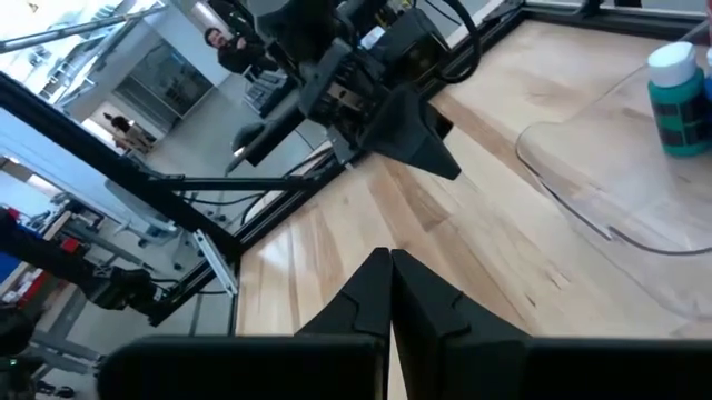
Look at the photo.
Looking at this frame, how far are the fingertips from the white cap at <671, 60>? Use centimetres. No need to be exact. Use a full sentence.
The separation between the fingertips and the white cap at <671, 60> measures 31 centimetres.

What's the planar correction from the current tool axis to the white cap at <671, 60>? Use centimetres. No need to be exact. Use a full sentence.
The sideways and vertical offset from the gripper's axis to the white cap at <671, 60> is 23 centimetres to the right and 6 centimetres up.

